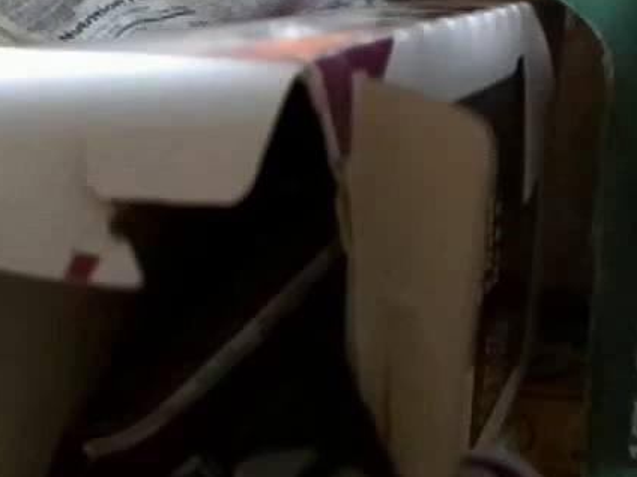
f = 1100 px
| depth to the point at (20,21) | 34.6 centimetres |
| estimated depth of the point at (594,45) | 32.5 centimetres |
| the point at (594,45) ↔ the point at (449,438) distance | 22.4 centimetres |
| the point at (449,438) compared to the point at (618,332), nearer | The point at (449,438) |
